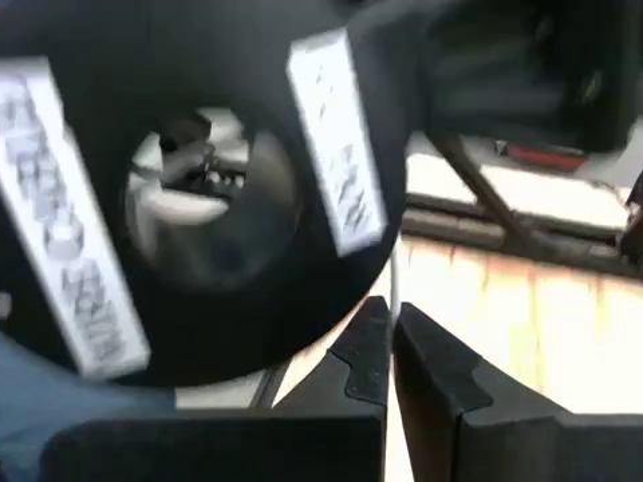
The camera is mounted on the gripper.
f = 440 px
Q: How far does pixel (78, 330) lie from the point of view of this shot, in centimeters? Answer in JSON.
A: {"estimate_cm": 6.4}
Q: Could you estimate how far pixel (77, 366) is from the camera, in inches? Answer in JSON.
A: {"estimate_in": 2.6}
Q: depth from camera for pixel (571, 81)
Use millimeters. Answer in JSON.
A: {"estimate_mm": 88}
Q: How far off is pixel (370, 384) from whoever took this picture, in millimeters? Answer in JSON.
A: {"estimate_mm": 64}
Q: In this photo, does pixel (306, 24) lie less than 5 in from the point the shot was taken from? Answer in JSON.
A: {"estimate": true}
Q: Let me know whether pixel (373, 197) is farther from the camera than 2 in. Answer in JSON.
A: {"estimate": true}
